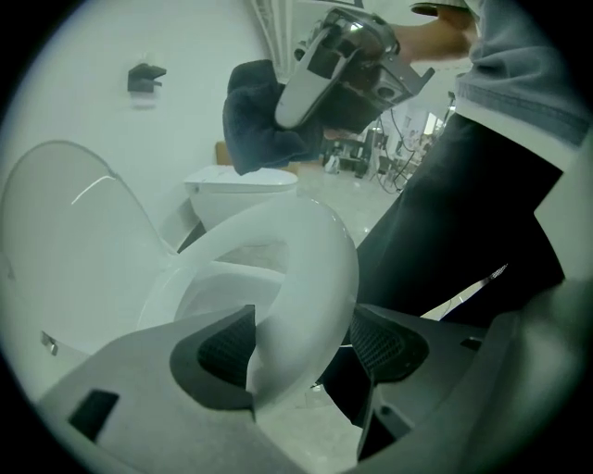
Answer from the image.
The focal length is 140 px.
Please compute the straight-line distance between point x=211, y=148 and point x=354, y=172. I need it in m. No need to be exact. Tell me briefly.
Straight-line distance, point x=211, y=148 to point x=354, y=172: 3.47 m.
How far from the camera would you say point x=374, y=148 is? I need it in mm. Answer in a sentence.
Point x=374, y=148 is at a depth of 3122 mm.
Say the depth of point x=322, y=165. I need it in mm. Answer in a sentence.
The estimated depth of point x=322, y=165 from the camera is 3486 mm.
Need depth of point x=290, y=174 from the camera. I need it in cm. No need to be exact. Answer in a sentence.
In camera coordinates, point x=290, y=174 has a depth of 93 cm.
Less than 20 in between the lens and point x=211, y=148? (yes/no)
no
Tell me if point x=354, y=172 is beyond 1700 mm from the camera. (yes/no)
yes
